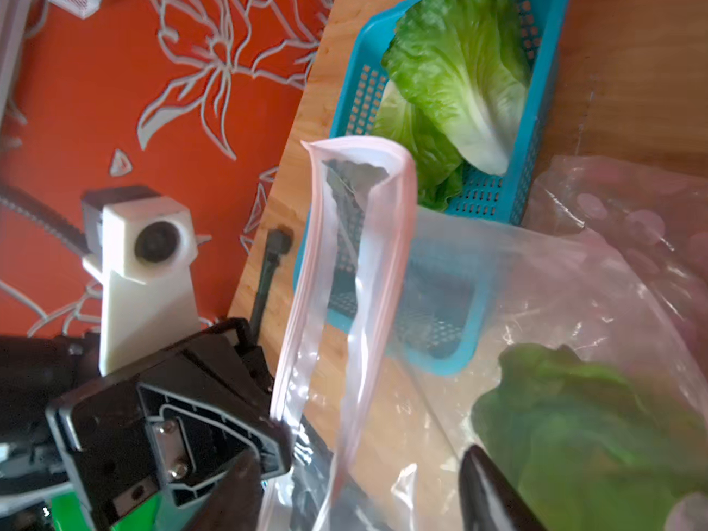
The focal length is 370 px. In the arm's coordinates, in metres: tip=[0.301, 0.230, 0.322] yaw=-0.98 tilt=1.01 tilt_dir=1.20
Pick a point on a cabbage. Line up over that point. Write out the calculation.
Cabbage: pixel (456, 66)
Where the gripper would land: (608, 413)
Offset right in the image ≈ -0.049 m
Offset up in the image ≈ 0.279 m
Image right, in the arm's axes = (cos(yaw), sin(yaw)) = (cos(-0.98), sin(-0.98)) = (0.557, -0.830)
Image up, in the arm's axes = (-sin(yaw), cos(yaw)) = (0.830, 0.557)
Move = offset right × image right + offset up × image up = -0.049 × (0.557, -0.830) + 0.279 × (0.830, 0.557) = (0.204, 0.196) m
Target = tip + move = (0.301, 0.230) + (0.204, 0.196) = (0.505, 0.426) m
Length of the move = √(0.204² + 0.196²) = 0.283 m
Lined up before the move (within 0.02 m)? 0.283 ≥ 0.02, so no
